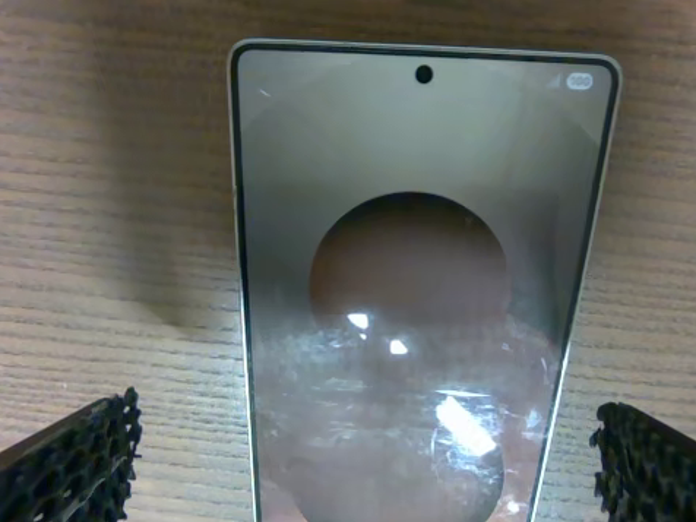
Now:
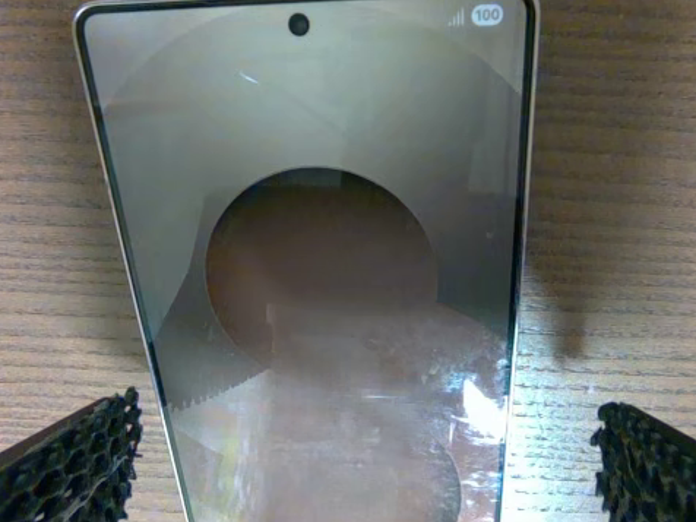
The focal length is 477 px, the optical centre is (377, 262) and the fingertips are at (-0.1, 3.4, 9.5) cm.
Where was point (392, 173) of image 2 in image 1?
[485, 203]
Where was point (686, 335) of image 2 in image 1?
out of view
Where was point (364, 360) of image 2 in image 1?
[436, 359]
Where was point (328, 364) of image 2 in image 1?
[403, 361]
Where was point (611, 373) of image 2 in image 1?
[638, 383]
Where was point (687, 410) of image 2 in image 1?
out of view
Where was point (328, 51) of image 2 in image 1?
[446, 98]
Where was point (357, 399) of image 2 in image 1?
[424, 393]
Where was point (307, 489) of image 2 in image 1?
[367, 471]
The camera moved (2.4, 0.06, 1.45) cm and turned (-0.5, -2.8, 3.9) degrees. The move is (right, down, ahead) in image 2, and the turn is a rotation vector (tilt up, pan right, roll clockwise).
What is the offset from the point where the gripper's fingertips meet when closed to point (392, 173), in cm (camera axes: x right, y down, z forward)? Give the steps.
In image 1: (485, 203)
Lens distortion: small
Corrected for the turn = (485, 203) rotated by (0.5, 2.8, -3.9) degrees = (505, 190)
Disparity in x = 505 − 392 = 113 px
Pixels from centre = 505 − 377 = 128 px
Depth = (focal length × move right − pixels from centre × move ahead) ÷ disparity = (477 × 2.4 − 128 × 1.45) ÷ 113 = (1144.8 − 185.6) ÷ 113 = 959.2 ÷ 113 = 8.5 cm
Right of the camera = (x − centre x) × depth ÷ focal length = (392 − 377) × 8.5 ÷ 477 = 0.3 cm
Down from the camera = (y − centre y) × depth ÷ focal length = (173 − 262) × 8.5 ÷ 477 = -1.6 cm
Offset = (right, down, depth) − fingertips = (0.3, -1.6, 8.5) − (-0.1, 3.4, 9.5) = (0.4, -5.0, -1.0) cm
If I closed now, would that point be between the fingertips? no
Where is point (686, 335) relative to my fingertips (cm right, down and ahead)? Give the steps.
In image 1: out of view, so can't triangulate
Estimated depth ≈ 10.6 cm
Right of the camera = (x − centre x) × depth ÷ focal length = (686 − 377) × 10.6 ÷ 477 = 6.9 cm
Down from the camera = (y − centre y) × depth ÷ focal length = (335 − 262) × 10.6 ÷ 477 = 1.6 cm
Offset = (right, down, depth) − fingertips = (6.9, 1.6, 10.6) − (-0.1, 3.4, 9.5) = (7.0, -1.8, 1.1) cm
If I closed now, would that point be between the fingertips? no
